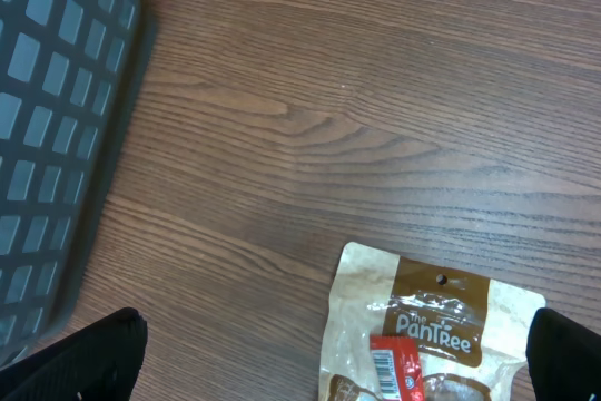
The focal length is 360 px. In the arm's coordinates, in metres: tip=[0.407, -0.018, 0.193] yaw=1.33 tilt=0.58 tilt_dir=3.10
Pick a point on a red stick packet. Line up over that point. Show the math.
Red stick packet: at (394, 351)
Where the gripper would land: (360, 272)
Offset right in the picture ≈ 0.026 m
Offset up in the picture ≈ -0.054 m
Picture right, in the arm's axes = (cos(yaw), sin(yaw)) = (cos(1.33), sin(1.33)) = (0.238, 0.971)
Picture up, in the arm's axes = (-sin(yaw), cos(yaw)) = (-0.971, 0.238)
Move = offset right × picture right + offset up × picture up = 0.026 × (0.238, 0.971) + (-0.054) × (-0.971, 0.238) = (0.059, 0.012) m
Goal = tip + move = (0.407, -0.018) + (0.059, 0.012) = (0.466, -0.006) m
Distance to move = √(0.059² + 0.012²) = 0.060 m
Lined up already (within 0.02 m)? 0.060 ≥ 0.02, so no
